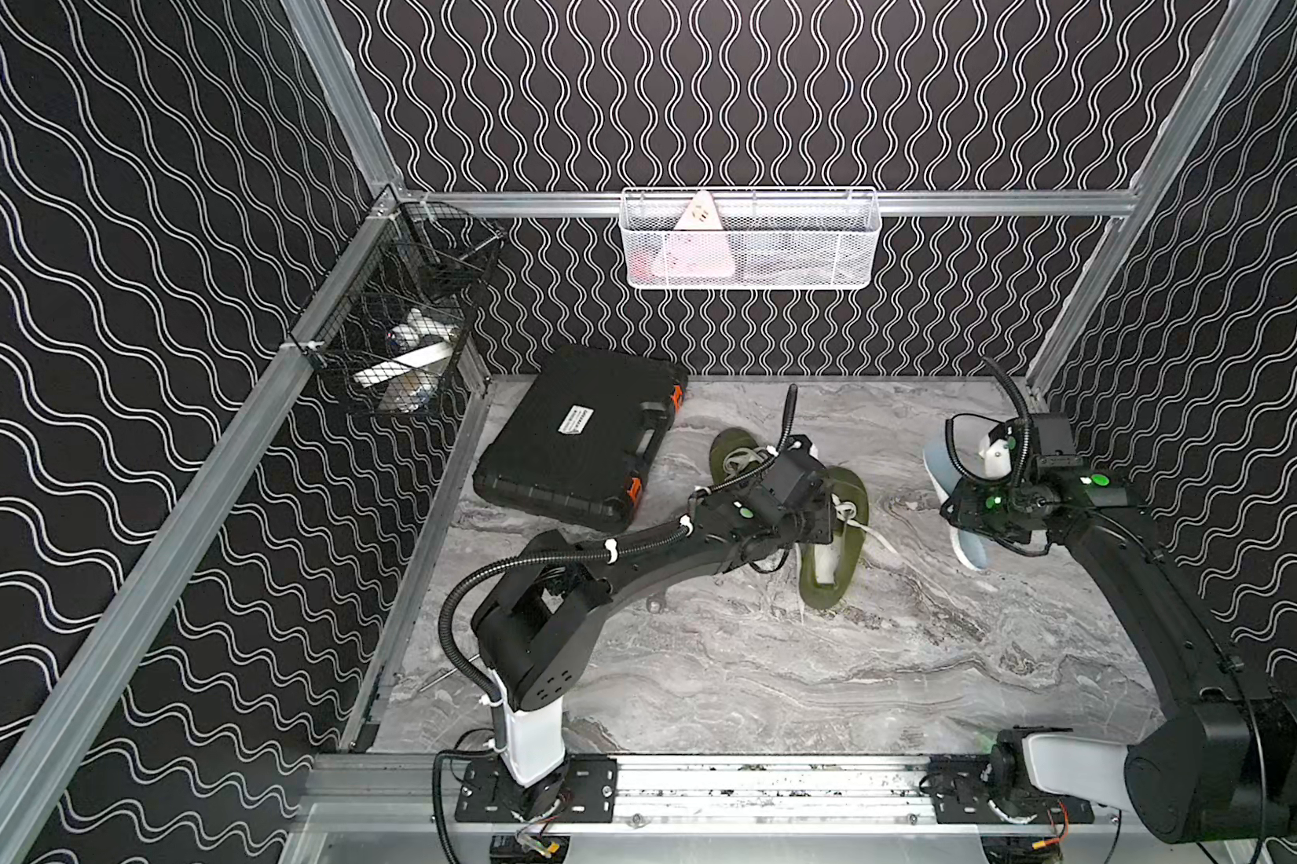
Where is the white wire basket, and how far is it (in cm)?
(790, 248), 96.6 cm
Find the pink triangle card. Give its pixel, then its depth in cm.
(697, 245), 91.3 cm
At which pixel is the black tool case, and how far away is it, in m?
(574, 431), 1.048 m
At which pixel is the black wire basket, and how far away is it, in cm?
(392, 327), 85.8 cm
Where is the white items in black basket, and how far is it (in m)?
(419, 350), 0.762 m
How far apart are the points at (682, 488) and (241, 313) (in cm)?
65.5
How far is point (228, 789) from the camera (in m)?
0.639
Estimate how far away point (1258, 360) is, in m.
0.731
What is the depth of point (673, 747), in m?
0.798
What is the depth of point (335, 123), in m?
0.835
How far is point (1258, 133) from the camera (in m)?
0.746
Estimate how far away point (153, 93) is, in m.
0.550
